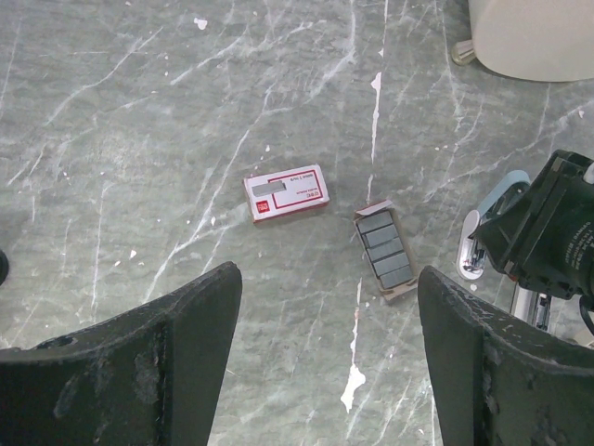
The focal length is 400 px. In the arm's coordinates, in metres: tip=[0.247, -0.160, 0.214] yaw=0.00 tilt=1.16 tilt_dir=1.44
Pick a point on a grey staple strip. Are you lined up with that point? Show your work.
Grey staple strip: pixel (387, 248)
Where the gripper would land, going straight down: (264, 302)
Offset right in the image ~ 0.108 m
Offset up in the image ~ 0.052 m
Image right, in the arm's axes = (cos(yaw), sin(yaw)) = (cos(0.00), sin(0.00)) = (1.000, 0.000)
Image up, in the arm's axes = (-sin(yaw), cos(yaw)) = (0.000, 1.000)
Move = offset right * image right + offset up * image up = 0.108 * (1.000, 0.000) + 0.052 * (0.000, 1.000) = (0.108, 0.052) m
New position = tip + move = (0.247, -0.160) + (0.108, 0.052) = (0.355, -0.108) m
Length of the move = sqrt(0.108**2 + 0.052**2) = 0.120 m
Lined up (within 0.02 m)? 0.120 >= 0.02, so no
